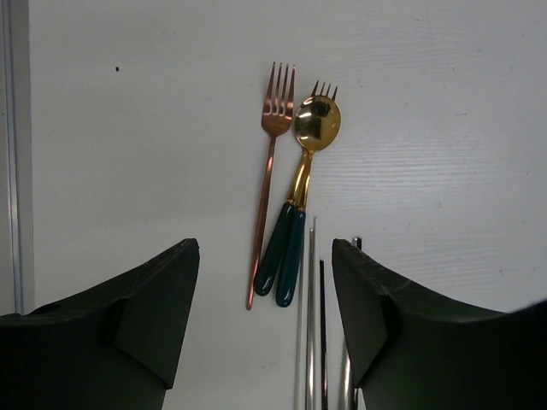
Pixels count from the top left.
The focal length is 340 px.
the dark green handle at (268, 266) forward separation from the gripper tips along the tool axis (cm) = 6.1
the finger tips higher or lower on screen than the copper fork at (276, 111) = lower
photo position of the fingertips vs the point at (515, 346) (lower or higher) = higher
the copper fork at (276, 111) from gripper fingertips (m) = 0.183
